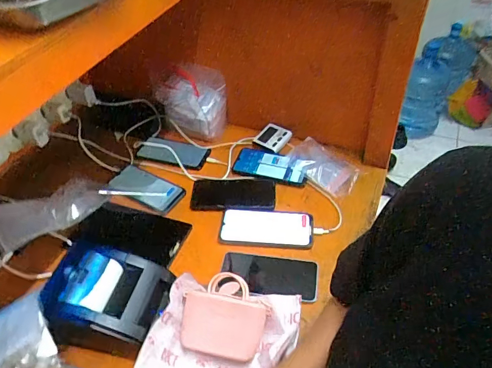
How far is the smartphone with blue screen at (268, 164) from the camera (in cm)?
86.3
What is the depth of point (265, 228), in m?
0.75
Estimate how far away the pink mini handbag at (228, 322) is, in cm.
59.7
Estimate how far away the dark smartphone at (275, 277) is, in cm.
67.8
